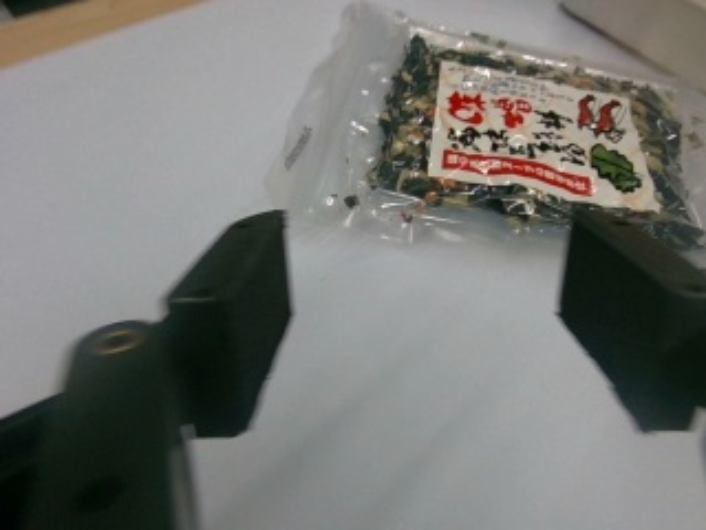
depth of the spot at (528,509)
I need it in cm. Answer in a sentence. In camera coordinates, the spot at (528,509) has a depth of 16.8 centimeters.
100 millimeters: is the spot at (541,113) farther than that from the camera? Yes.
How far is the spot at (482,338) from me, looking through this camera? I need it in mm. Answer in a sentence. Measured from the camera, the spot at (482,338) is 205 millimeters away.
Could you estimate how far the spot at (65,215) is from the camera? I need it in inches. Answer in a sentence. Measured from the camera, the spot at (65,215) is 9.0 inches away.
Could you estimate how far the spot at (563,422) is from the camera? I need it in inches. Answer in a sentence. Measured from the camera, the spot at (563,422) is 7.3 inches away.
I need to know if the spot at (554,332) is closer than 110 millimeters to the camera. No.
